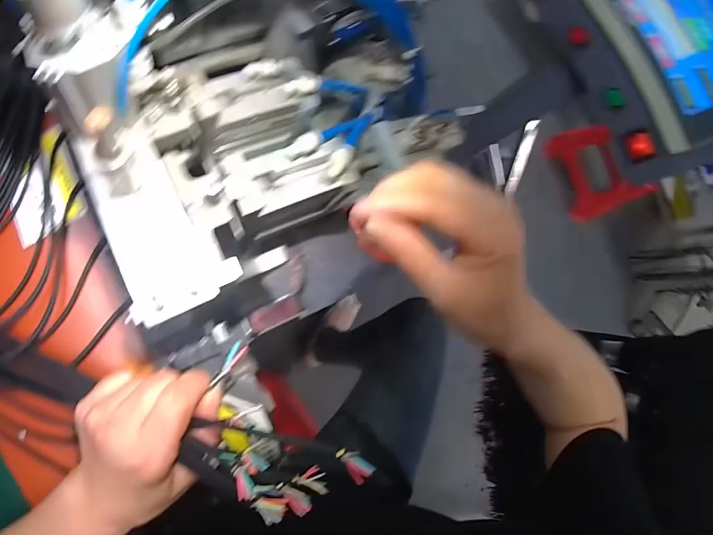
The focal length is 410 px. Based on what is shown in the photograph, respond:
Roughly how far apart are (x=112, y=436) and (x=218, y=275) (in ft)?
0.329

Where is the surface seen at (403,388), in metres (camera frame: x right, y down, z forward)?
(0.076, 0.181, 0.601)

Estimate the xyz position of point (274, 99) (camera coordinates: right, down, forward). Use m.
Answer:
(-0.052, -0.122, 0.269)

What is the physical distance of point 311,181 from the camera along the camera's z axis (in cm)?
27.9

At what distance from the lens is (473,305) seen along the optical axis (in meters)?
0.204

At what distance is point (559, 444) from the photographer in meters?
0.301

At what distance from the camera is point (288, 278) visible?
16.81 inches

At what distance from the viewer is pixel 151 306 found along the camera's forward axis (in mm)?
185

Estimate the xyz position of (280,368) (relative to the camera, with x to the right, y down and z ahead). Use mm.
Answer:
(-198, 268, 1033)

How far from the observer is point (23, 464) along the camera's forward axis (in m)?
0.191

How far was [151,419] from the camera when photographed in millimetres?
167

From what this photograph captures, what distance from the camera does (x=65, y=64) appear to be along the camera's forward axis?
120mm

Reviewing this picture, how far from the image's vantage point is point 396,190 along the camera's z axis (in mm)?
194

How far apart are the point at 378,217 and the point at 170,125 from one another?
15.6cm
